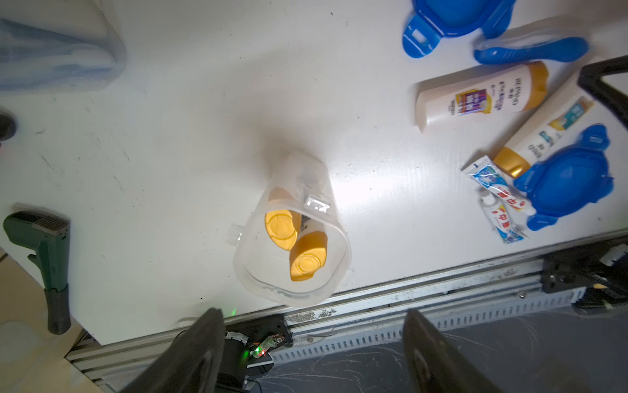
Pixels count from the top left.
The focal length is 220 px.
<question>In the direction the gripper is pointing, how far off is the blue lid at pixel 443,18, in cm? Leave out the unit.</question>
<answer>19</answer>
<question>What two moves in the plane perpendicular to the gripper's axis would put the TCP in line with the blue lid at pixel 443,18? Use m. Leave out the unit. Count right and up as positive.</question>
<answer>0.12, 0.13</answer>
